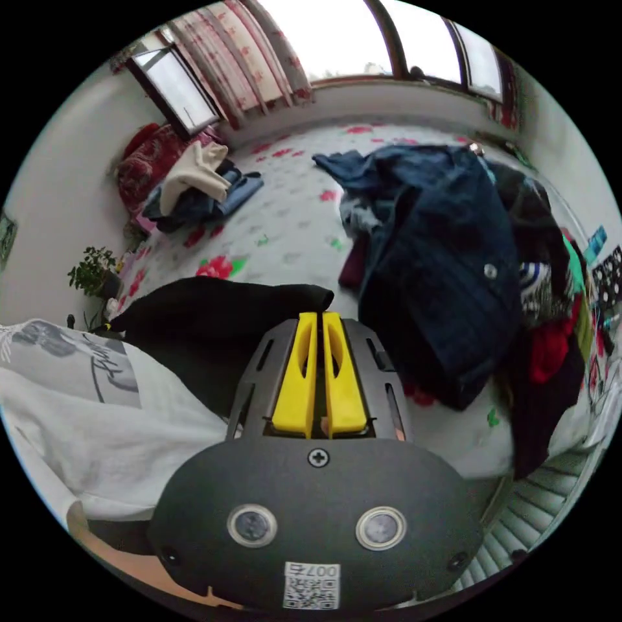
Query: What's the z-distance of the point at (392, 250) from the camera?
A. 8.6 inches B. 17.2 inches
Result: A. 8.6 inches
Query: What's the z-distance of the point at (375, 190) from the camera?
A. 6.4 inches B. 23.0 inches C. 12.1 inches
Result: C. 12.1 inches
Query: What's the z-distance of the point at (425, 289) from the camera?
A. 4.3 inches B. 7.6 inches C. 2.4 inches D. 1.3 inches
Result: B. 7.6 inches
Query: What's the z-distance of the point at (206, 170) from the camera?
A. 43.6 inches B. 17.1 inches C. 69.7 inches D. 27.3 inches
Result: B. 17.1 inches
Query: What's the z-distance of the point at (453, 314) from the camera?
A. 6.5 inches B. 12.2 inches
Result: A. 6.5 inches
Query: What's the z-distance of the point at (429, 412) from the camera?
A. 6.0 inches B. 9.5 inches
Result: B. 9.5 inches
